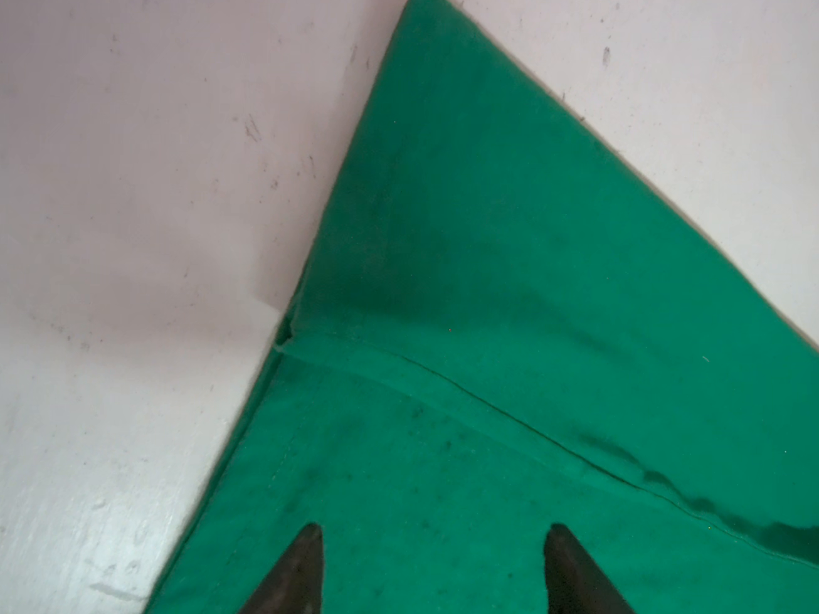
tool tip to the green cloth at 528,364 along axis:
0.076 meters
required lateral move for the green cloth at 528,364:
right
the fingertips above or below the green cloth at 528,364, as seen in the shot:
below
